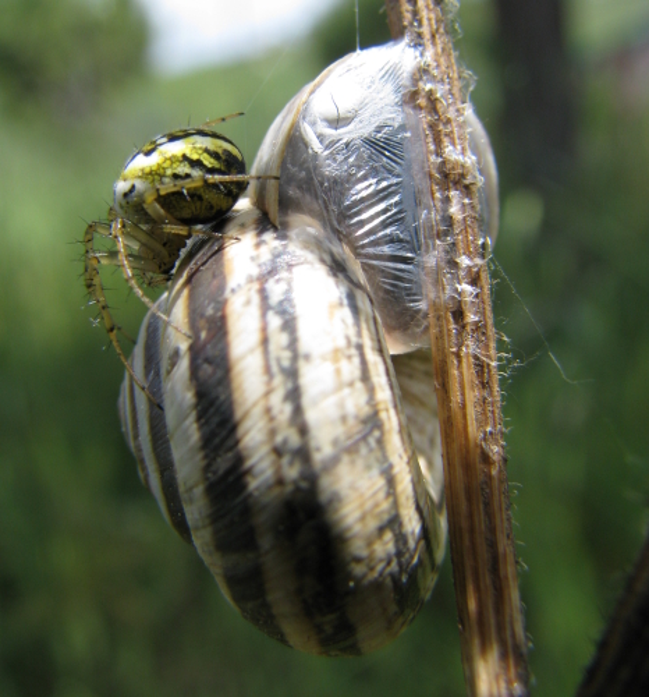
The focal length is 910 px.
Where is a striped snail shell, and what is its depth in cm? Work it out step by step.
Location: (308, 370)
Endpoints: (283, 641), (350, 56)
Span in the image = sqrt((350 - 283)^2 + (641 - 56)^2) = 589 px
True span: about 1.8 cm
Distance = focal length * true span / span in the image = 910 * 1.8 / 589 = 2.8 cm
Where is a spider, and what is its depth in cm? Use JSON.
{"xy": [162, 213], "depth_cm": 3.2}
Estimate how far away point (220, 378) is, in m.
0.03
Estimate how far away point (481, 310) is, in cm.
2.9
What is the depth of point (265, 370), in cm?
2.7
